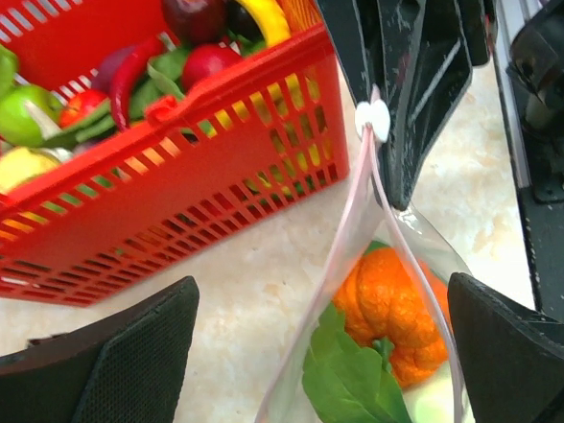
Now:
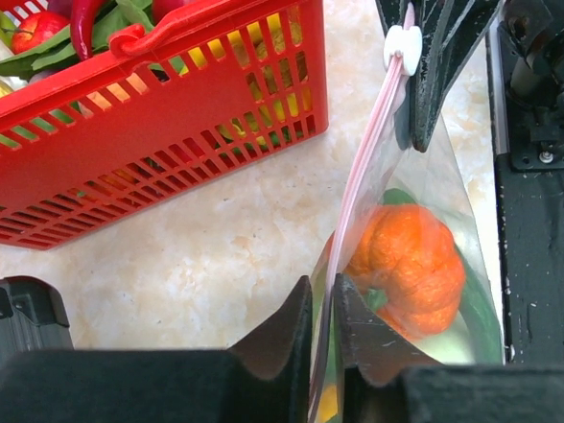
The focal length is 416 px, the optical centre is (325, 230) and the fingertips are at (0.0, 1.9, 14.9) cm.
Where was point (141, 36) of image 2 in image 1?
[174, 107]
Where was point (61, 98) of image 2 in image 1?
[103, 165]
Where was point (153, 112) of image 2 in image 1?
[185, 172]
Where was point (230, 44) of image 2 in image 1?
[253, 105]
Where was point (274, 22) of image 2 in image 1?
[293, 82]
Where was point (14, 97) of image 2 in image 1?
[62, 168]
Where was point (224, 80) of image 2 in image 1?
[250, 137]
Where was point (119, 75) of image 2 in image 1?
[154, 141]
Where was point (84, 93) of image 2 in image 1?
[123, 159]
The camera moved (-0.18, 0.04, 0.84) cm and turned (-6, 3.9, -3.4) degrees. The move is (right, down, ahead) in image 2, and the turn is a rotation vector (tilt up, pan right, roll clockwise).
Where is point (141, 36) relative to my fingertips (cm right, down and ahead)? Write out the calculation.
Same point in image 1: (174, 107)
Lens distortion: small
Without the rotation = (174, 107) rotated by (6, -3.9, 3.4) degrees = (144, 43)
Parallax in y = 43 − 36 = 7 px, too small to triangulate
Depth ≈ 26.6 cm
Right of the camera ≈ -11.9 cm
Down from the camera ≈ -12.5 cm
From the fingertips = (right, down, depth) − fingertips = (-11.9, -12.5, 26.6) − (0.0, 1.9, 14.9) = (-11.9, -14.4, 11.7) cm
Between the fingers? no
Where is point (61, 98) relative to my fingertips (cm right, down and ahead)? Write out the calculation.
Same point in image 1: (103, 165)
Lens distortion: small
Without the rotation = (103, 165) rotated by (6, -3.9, 3.4) degrees = (65, 101)
Parallax in x = 65 − 61 = 4 px, too small to triangulate
Depth ≈ 27.5 cm
Right of the camera ≈ -17.7 cm
Down from the camera ≈ -8.9 cm
From the fingertips = (right, down, depth) − fingertips = (-17.7, -8.9, 27.5) − (0.0, 1.9, 14.9) = (-17.7, -10.8, 12.6) cm
Between the fingers? no
